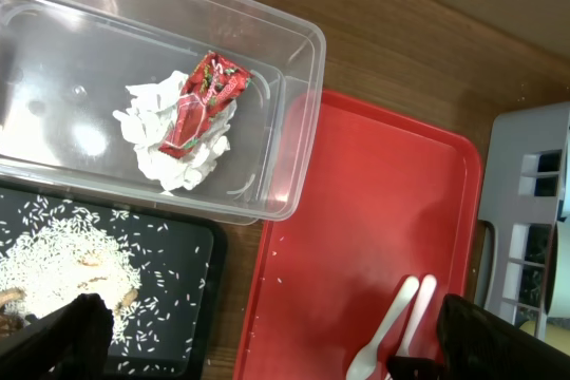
1. How far is the red wrapper from the fingertips, broken down into sideways, up-down and forward-back (centimetres)? Return JSON. Count left and down and forward as positive.
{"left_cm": 6.1, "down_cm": -1.4, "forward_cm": 30.5}
